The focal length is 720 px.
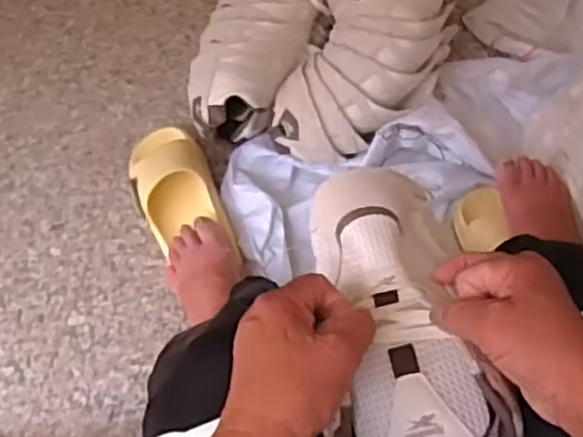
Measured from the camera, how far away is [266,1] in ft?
3.308

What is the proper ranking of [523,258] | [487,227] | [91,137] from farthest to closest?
1. [91,137]
2. [487,227]
3. [523,258]

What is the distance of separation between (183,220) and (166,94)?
25.4cm

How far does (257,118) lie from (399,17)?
234 millimetres

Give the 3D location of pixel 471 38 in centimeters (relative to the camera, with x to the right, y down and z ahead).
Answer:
(28.6, -28.6, 110.0)

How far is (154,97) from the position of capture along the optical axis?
111.0 centimetres

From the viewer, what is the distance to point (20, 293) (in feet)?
3.249

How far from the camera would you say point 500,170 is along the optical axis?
86.9cm

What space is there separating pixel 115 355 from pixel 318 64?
1.475 ft

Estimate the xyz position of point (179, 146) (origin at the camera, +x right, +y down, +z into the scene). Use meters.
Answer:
(-0.150, -0.102, 0.999)

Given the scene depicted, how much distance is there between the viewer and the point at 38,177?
107.5 centimetres

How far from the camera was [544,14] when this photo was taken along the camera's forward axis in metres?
1.082

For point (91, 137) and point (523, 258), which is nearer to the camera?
point (523, 258)

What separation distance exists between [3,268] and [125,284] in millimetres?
169

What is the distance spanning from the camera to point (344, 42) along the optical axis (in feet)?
3.157

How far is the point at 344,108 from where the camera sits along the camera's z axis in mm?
943

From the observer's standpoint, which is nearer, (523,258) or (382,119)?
(523,258)

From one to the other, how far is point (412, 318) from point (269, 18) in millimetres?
651

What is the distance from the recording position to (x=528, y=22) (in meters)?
1.085

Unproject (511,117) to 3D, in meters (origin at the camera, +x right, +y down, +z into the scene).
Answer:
(0.322, -0.149, 1.023)

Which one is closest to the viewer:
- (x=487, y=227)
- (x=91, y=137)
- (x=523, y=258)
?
(x=523, y=258)

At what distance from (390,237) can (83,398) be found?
0.581 m
